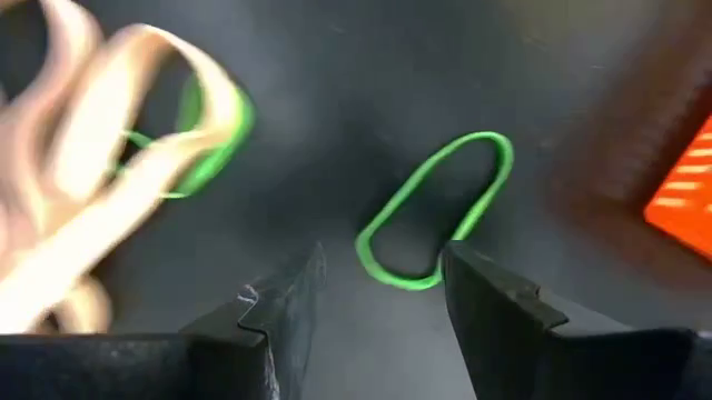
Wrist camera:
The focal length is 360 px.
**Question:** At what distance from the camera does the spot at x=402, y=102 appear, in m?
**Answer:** Looks like 0.145 m.

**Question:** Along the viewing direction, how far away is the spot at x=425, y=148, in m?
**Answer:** About 0.148 m.

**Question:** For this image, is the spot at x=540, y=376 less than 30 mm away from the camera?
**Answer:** no

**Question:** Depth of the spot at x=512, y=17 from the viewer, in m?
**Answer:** Approximately 0.141 m.

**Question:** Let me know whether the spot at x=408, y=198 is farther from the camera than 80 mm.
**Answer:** yes

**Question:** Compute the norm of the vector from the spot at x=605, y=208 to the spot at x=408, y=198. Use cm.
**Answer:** Best guess: 8.2 cm.

